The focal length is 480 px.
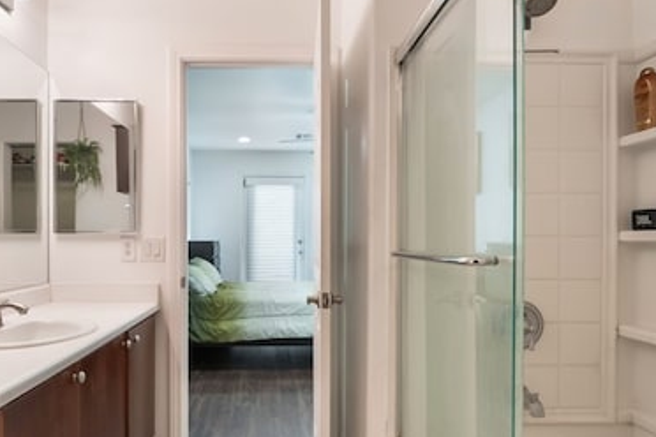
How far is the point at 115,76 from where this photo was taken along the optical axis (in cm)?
236

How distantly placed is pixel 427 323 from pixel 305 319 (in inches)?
104

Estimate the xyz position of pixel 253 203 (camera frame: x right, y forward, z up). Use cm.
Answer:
(-109, 683, 19)

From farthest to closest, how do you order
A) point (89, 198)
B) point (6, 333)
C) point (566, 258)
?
point (89, 198) → point (566, 258) → point (6, 333)

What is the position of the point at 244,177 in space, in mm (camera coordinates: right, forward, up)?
(-1216, 6834, 564)

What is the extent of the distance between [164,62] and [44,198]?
0.89m

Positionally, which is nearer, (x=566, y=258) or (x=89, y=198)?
(x=566, y=258)

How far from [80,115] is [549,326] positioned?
2.29 meters

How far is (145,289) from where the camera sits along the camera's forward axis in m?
2.30

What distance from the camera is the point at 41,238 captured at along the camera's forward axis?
2.20 meters

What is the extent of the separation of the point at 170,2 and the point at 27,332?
1692mm

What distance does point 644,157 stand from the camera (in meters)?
1.83

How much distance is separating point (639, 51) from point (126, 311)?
2.25 m

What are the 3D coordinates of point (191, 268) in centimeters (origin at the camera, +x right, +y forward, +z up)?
(-126, 426, -47)

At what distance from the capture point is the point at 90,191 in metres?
2.30

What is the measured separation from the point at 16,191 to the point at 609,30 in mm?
2478

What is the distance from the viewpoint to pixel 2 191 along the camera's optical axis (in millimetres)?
1965

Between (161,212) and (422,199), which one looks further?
(161,212)

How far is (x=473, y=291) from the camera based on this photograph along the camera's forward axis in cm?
120

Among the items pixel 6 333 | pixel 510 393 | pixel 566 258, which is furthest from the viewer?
pixel 566 258

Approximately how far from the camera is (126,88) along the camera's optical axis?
2366 millimetres

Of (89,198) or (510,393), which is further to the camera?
(89,198)

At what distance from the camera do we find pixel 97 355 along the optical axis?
156cm
